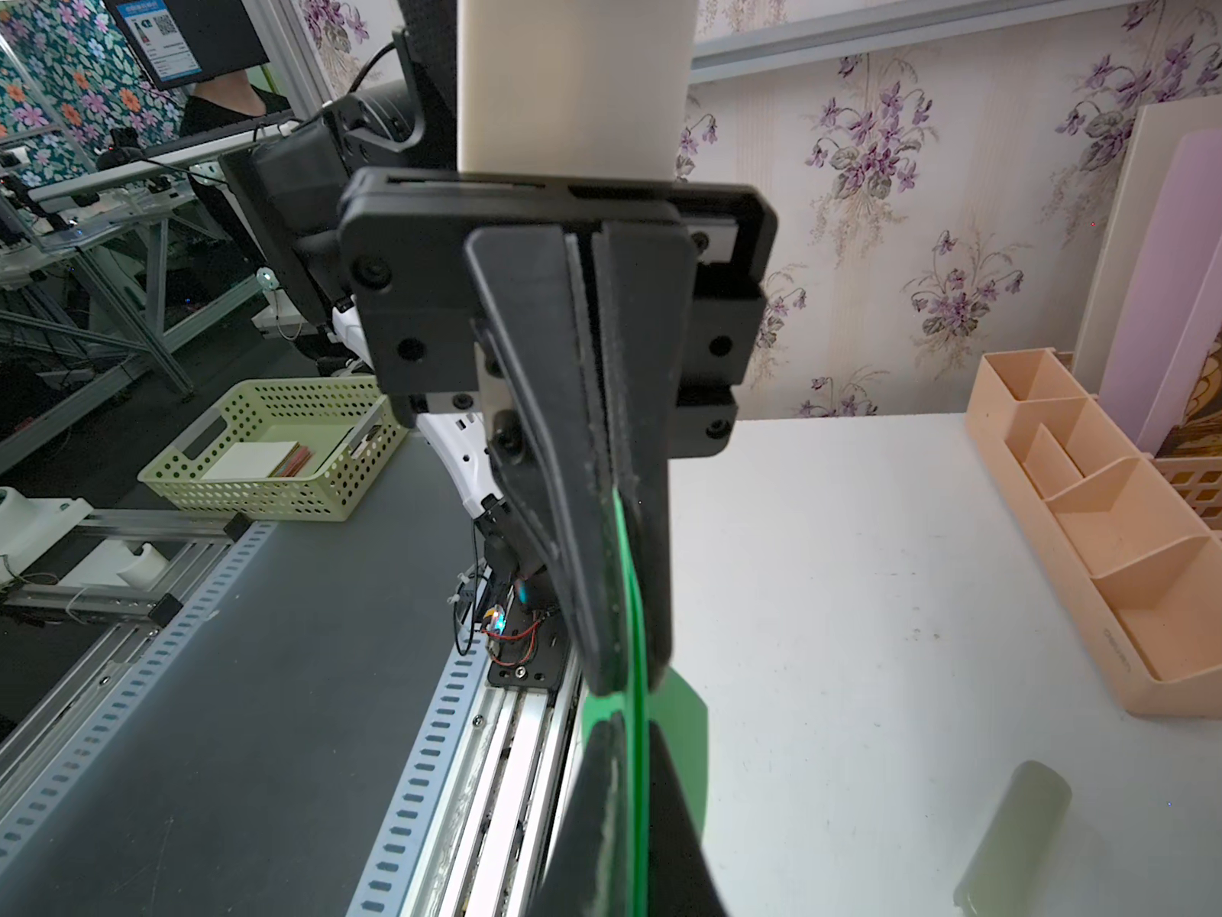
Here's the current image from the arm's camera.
To get the pale perforated basket at (332,415) more centred, should the arm rotate the camera a bit right? Answer in JSON.

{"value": "no"}

To find the peach file organiser at (1198,647) in a copy of this photo flipped top-to-bottom, should you look on the left or right? Answer in JSON.

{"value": "right"}

